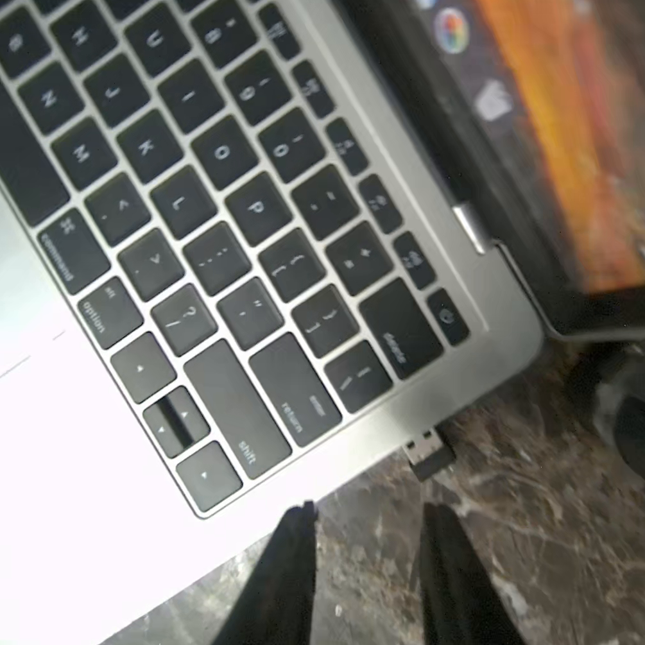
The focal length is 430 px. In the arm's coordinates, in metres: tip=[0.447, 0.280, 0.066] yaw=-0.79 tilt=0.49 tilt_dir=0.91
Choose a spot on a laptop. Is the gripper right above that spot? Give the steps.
Laptop: at (208, 164)
Where the gripper would land: (373, 451)
Offset right in the image ≈ -0.052 m
Offset up in the image ≈ 0.082 m
Image right, in the arm's axes = (cos(yaw), sin(yaw)) = (cos(-0.79), sin(-0.79)) = (0.704, -0.710)
Image up, in the arm's axes = (-sin(yaw), cos(yaw)) = (0.710, 0.704)
Move = offset right × image right + offset up × image up = -0.052 × (0.704, -0.710) + 0.082 × (0.710, 0.704) = (0.022, 0.095) m
New position = tip + move = (0.447, 0.280) + (0.022, 0.095) = (0.469, 0.375) m
Length of the move = √(0.022² + 0.095²) = 0.098 m
Lined up (within 0.02 m)? 0.098 ≥ 0.02, so no
